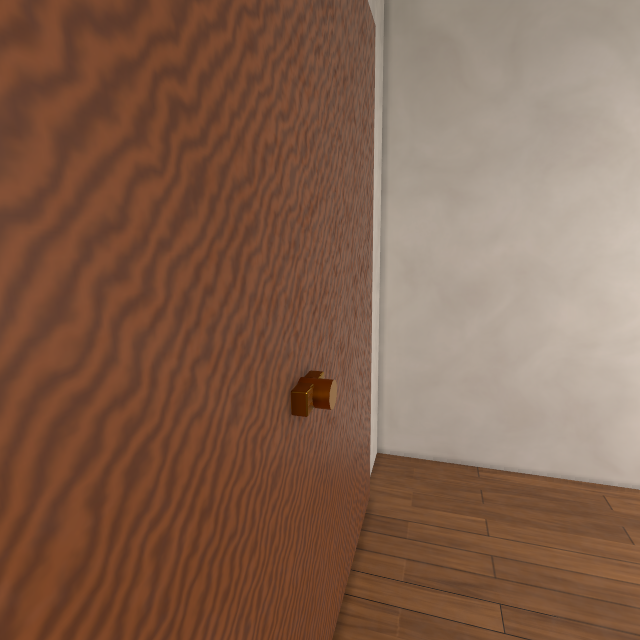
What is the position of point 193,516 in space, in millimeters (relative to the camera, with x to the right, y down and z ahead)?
(-169, 263, 525)

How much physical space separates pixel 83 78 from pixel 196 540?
546 mm

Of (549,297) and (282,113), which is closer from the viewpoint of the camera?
(282,113)

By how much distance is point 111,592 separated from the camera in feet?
1.289

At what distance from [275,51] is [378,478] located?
218.5 centimetres

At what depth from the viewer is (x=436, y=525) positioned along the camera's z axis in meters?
1.936

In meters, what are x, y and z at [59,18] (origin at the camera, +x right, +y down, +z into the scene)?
(-0.208, -0.240, 0.313)

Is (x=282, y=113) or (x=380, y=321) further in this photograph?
(x=380, y=321)

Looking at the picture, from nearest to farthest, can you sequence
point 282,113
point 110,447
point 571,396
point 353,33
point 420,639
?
point 110,447 → point 282,113 → point 353,33 → point 420,639 → point 571,396

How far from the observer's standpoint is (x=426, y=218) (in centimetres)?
219.6

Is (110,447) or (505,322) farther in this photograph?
(505,322)

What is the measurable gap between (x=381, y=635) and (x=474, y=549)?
617 mm

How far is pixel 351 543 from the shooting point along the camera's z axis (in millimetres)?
1672

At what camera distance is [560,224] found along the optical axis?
2.018m

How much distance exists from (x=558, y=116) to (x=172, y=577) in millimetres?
2373

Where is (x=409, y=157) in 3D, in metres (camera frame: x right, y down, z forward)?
(0.491, -0.892, 2.155)

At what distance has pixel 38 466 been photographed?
0.313m

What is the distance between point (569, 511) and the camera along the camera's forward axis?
6.617 feet

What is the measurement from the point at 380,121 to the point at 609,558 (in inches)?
92.21

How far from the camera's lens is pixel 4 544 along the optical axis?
29.1 centimetres

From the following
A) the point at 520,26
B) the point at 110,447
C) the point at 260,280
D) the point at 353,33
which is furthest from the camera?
the point at 520,26

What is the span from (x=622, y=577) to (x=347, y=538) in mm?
1162

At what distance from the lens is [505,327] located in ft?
7.212
